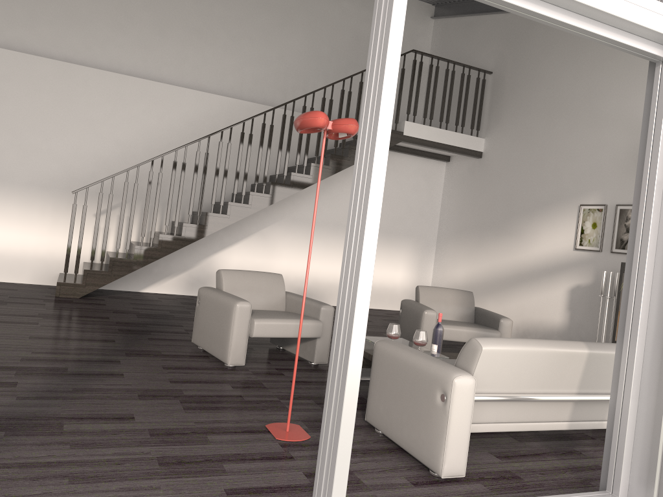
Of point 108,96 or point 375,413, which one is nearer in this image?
point 375,413

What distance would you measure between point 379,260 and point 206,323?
5.20m

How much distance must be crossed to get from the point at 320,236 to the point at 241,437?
20.6 feet

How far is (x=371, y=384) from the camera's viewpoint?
137 inches

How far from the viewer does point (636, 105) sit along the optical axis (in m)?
6.75

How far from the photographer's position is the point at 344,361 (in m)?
2.05

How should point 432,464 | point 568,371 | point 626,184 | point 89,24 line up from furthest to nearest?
point 89,24 > point 626,184 > point 568,371 > point 432,464

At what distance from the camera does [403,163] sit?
983 cm

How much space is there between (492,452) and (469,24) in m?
8.42

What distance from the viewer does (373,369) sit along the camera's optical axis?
3483 mm

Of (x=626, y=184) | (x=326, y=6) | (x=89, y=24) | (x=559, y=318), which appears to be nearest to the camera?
(x=626, y=184)

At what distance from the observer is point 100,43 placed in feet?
28.8

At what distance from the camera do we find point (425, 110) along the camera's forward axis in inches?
347

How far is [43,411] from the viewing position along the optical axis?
309 cm

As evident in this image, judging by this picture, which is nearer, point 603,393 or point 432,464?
point 432,464

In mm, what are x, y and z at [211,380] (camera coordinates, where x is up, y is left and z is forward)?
(-1101, 855, 4085)

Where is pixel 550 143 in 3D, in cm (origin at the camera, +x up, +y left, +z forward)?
(115, -303, 794)

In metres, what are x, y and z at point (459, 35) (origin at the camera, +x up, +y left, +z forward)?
(3.43, -2.29, 10.29)

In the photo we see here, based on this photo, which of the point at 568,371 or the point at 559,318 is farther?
the point at 559,318

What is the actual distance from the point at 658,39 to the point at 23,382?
3956mm

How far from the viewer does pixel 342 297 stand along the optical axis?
211 cm

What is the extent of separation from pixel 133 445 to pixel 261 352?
2460mm

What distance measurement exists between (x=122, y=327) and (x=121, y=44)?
17.1 feet
